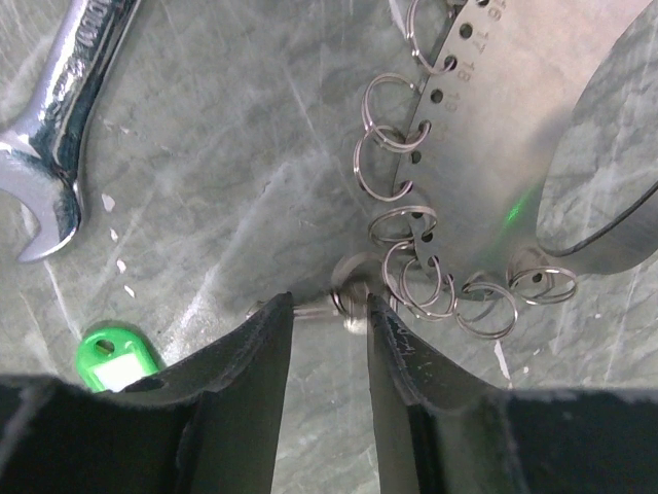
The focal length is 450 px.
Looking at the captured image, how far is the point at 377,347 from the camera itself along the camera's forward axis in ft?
0.345

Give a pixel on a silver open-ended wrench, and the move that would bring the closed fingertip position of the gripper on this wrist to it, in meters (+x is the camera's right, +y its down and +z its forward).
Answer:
[35,154], offset (-0.080, -0.043, -0.026)

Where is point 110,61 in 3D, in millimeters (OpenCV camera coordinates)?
(-59, -50, 122)

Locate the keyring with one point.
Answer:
(428,126)

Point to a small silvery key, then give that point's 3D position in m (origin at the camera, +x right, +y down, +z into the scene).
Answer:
[338, 298], at (0.004, 0.018, 0.154)

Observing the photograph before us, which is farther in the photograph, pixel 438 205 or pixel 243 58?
pixel 438 205

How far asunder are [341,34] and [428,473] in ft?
0.377

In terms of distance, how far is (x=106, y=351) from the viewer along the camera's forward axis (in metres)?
0.151

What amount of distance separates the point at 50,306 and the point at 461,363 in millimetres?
148

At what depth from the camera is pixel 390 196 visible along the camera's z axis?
146 millimetres

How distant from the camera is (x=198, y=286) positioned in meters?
0.149

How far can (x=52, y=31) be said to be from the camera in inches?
4.65

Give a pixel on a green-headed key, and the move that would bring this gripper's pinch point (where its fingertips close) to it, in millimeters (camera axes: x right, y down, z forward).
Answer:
(117, 355), offset (-70, 18, 0)

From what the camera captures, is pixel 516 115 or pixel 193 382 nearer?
pixel 193 382

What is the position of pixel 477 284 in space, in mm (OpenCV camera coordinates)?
(55, 14, 162)

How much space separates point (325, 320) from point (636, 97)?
0.429 ft

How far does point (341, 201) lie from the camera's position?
14.5 centimetres

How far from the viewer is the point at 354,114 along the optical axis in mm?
135

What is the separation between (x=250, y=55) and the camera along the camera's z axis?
0.126 meters

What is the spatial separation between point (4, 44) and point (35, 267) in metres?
0.063
